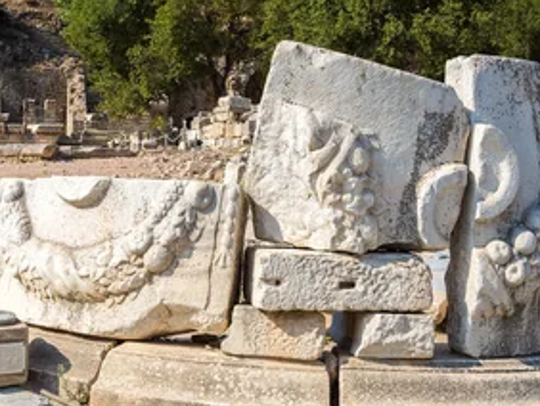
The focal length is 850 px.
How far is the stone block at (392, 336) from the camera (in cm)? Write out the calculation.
Endpoints: (351, 336), (435, 336)
Actual size ≈ 31.6 cm
Apparent size = 435 - 351 = 84 px
Distance from the camera = focal length * actual size / apparent size = 850 * 31.6 / 84 = 319.8 cm
